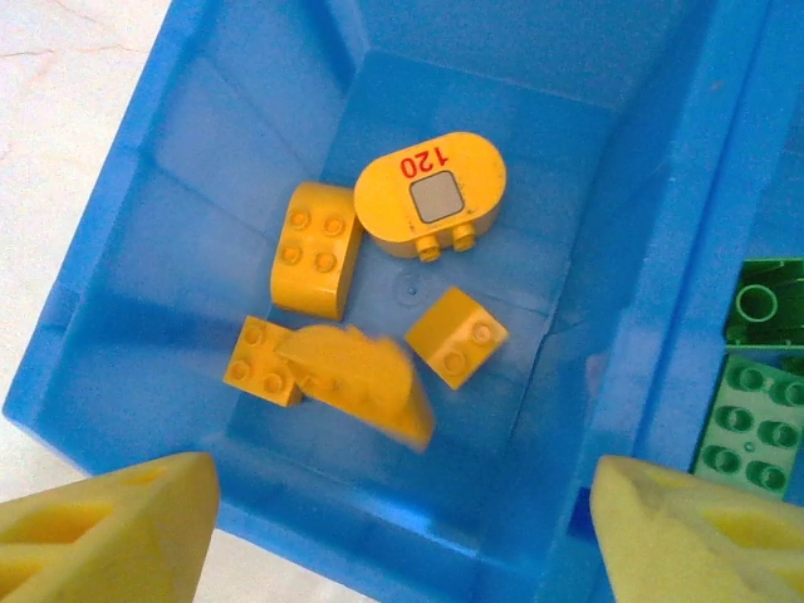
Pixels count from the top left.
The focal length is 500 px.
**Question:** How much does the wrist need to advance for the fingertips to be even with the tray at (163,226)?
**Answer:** about 0.077 meters

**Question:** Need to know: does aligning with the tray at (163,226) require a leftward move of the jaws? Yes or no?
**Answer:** yes

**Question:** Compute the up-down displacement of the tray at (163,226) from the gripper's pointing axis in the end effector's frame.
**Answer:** up: 0.024 meters

